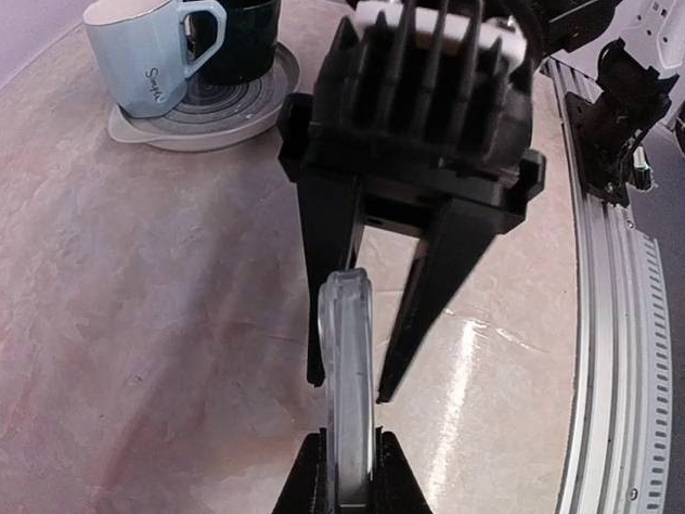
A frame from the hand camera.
The distance from the camera to the spot at pixel <159, 400> is 20.8 centimeters.
As the crow flies, the spot at pixel <42, 47> to the spot at pixel <518, 400> is 71.6 centimeters.
The camera sees the spot at pixel <110, 402> at a depth of 20.0 centimeters.
The spot at pixel <89, 453> is at a depth of 18.1 centimeters.
The spot at pixel <42, 47> is farther from the camera than the spot at pixel <518, 400> by 14.3 centimeters.
